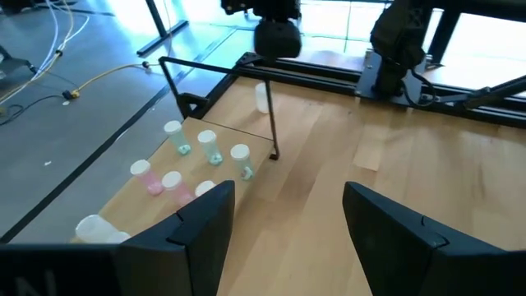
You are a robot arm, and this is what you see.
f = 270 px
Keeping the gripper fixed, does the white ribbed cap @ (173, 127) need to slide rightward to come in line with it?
Yes.

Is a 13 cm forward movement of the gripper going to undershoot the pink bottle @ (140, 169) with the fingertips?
Yes.

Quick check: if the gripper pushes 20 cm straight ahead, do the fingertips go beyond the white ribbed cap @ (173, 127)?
No.

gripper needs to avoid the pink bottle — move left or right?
Right.

